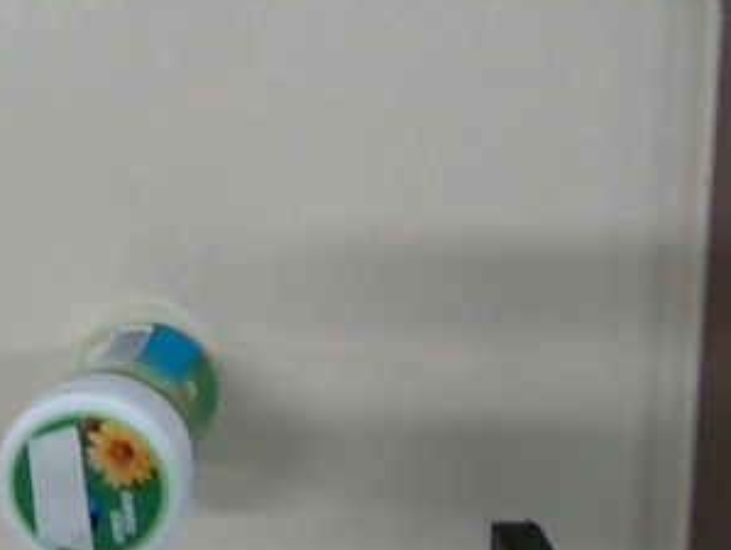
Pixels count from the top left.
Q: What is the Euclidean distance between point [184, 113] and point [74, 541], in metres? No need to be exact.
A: 0.15
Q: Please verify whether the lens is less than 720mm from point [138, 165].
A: Yes
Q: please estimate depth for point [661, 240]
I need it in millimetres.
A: 338
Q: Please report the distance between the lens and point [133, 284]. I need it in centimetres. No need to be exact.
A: 34
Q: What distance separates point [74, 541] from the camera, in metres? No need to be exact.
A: 0.25
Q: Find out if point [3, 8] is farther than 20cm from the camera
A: Yes
